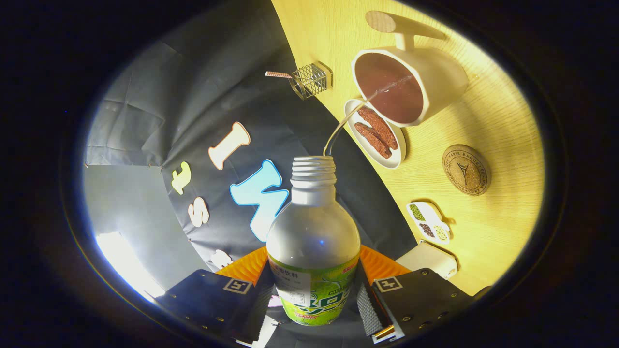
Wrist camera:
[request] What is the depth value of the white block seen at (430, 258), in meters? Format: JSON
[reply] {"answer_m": 0.294}
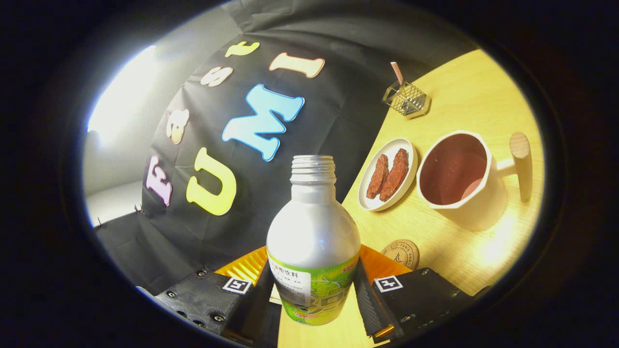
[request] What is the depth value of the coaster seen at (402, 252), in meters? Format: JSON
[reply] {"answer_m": 0.177}
